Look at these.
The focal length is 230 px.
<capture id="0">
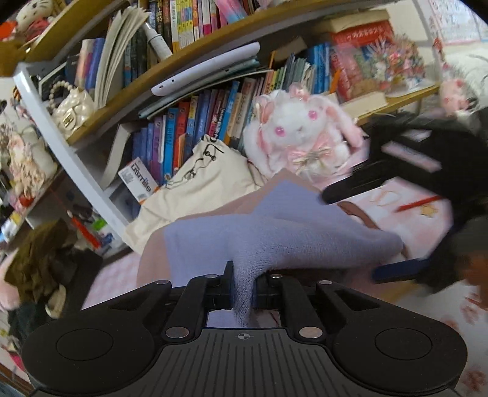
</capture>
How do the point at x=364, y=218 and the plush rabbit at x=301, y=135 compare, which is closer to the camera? The point at x=364, y=218.
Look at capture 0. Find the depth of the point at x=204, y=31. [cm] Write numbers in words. Thirty-seven centimetres.
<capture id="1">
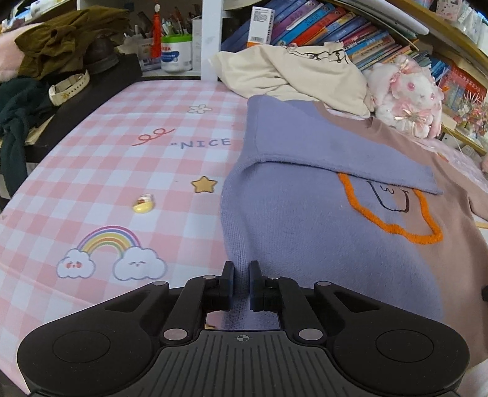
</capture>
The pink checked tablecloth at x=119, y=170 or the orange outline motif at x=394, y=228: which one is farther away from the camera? The pink checked tablecloth.
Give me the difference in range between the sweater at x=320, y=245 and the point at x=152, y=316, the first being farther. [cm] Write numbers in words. Eleven centimetres.
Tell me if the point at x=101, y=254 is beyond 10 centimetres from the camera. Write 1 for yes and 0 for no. 1
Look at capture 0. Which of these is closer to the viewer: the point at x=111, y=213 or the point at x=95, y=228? The point at x=111, y=213.
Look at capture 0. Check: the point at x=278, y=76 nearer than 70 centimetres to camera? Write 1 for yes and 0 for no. 1
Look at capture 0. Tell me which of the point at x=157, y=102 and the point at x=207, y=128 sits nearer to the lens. The point at x=157, y=102.
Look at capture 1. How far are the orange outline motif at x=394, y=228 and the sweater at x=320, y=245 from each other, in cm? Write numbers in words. Ten centimetres.
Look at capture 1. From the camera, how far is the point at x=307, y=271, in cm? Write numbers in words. Sixteen centimetres.
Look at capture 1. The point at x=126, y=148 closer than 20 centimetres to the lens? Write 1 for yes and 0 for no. 0
